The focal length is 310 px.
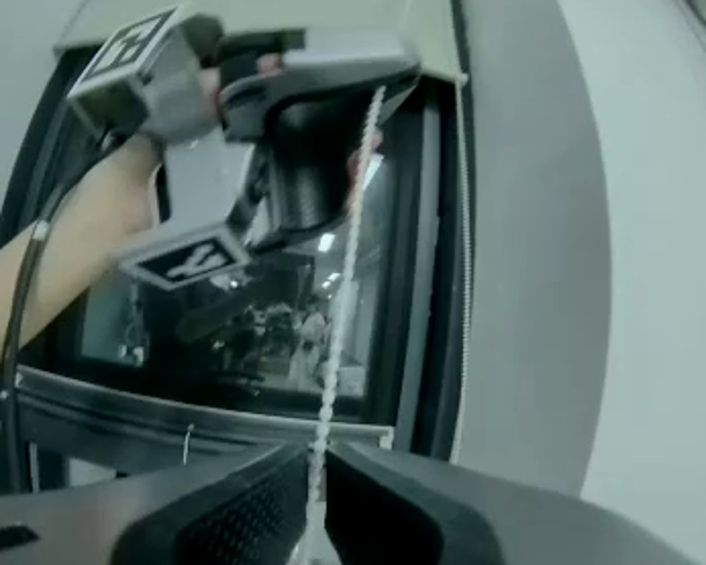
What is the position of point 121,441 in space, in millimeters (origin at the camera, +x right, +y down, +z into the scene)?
(-345, 248, 359)

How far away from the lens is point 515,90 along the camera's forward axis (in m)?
0.380

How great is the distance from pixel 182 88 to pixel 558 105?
38.7 centimetres

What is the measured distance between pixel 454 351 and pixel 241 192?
0.414m

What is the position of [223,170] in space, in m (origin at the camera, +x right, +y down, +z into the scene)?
(-0.053, -0.048, 0.117)

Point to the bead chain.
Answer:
(345,270)

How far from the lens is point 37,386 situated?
326 mm

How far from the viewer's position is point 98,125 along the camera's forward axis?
5.30 inches

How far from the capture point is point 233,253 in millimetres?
141

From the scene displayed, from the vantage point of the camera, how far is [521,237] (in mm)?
364

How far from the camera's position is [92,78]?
0.371 feet

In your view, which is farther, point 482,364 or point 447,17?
point 447,17

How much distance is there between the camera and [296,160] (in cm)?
16.4

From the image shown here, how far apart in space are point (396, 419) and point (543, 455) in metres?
0.247

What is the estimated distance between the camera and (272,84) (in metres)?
0.131

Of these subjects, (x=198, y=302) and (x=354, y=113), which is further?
(x=198, y=302)

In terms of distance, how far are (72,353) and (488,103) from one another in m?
0.785

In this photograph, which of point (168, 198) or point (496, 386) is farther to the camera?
point (496, 386)
